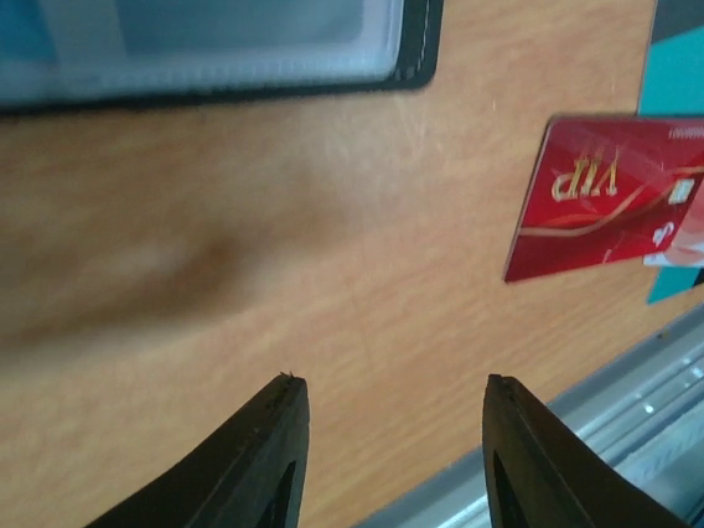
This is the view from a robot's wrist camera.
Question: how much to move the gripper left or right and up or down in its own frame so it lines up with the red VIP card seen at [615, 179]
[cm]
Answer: 6.9 cm right / 2.0 cm up

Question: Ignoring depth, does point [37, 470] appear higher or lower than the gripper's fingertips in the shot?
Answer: lower

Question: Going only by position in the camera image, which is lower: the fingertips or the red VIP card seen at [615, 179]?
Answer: the fingertips

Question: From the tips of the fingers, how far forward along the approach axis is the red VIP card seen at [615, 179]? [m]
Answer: 0.075 m

